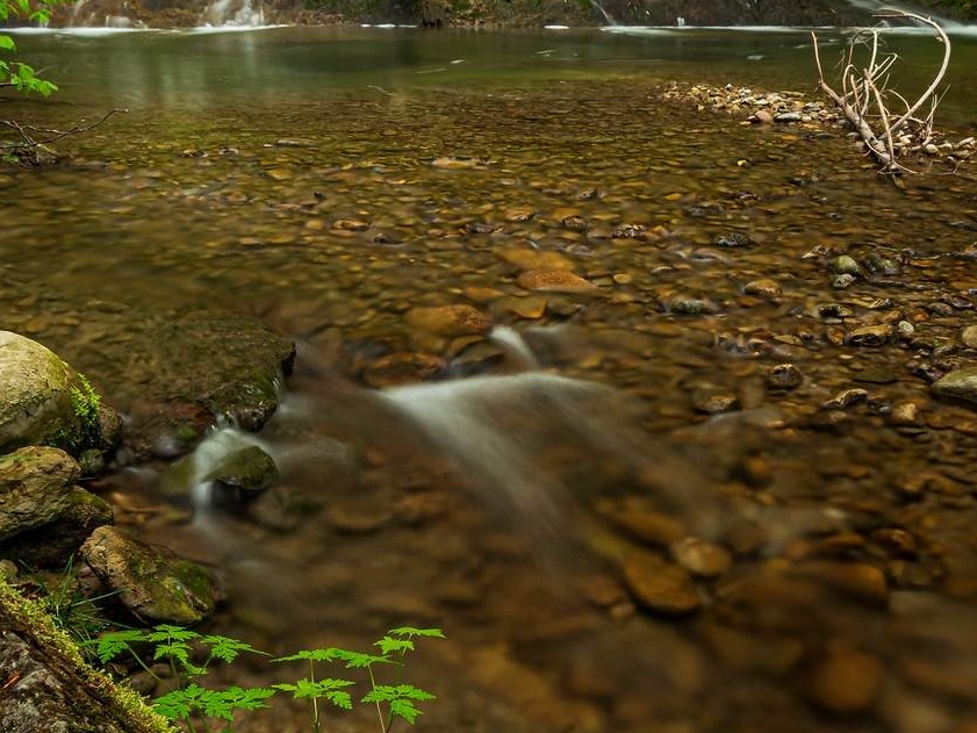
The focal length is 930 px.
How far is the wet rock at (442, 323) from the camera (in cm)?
417.2
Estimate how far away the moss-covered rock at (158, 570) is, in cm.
251.4
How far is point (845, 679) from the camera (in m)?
2.30
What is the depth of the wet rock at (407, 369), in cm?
381.1
